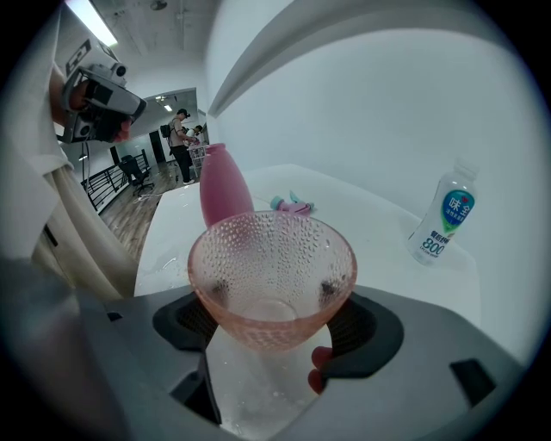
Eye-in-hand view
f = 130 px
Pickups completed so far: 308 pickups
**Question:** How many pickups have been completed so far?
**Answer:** 308 pickups

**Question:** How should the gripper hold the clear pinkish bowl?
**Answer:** Grip it gently but securely by its sides and keep it level, since its wet surface may be slippery.

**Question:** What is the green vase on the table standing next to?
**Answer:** The vase is pink rather than green, and it stands behind the bowl held in the gripper.

**Question:** Point column 241, row 195 is how far from the cup at column 271, row 274? Round it. Use a full sentence.
**Answer:** The straight-line distance between the cup at column 271, row 274 and point column 241, row 195 is 11 cm.

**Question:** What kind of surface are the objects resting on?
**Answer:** They are resting on a smooth white tabletop.

**Question:** what's the real distance the container at column 225, row 184 to point column 380, row 137
Round it. Use a full sentence.
**Answer:** A string stretched from the container at column 225, row 184 to point column 380, row 137 would measure 46 cm.

